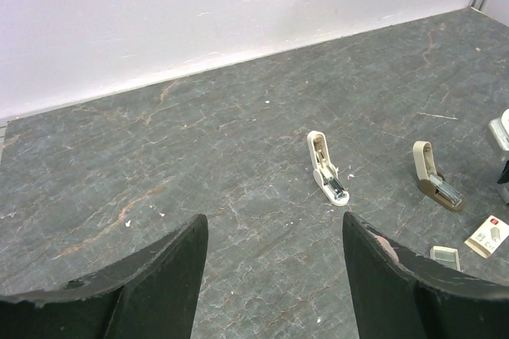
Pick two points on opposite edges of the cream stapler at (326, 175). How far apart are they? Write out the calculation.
True size: about 11.1 cm
Opposite edges: (309, 133), (339, 205)
Size in the image = sqrt((339 - 309)^2 + (205 - 133)^2) = 78 px
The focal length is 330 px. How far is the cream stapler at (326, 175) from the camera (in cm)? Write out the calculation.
Depth = focal length * true size / size in the image = 330 * 11.1 / 78 = 47.0 cm
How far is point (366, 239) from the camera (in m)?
0.11
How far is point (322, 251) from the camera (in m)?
0.42
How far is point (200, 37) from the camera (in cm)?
66.5
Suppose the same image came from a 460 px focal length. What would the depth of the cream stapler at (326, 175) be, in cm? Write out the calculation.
Depth = focal length * true size / size in the image = 460 * 11.1 / 78 = 65.5 cm
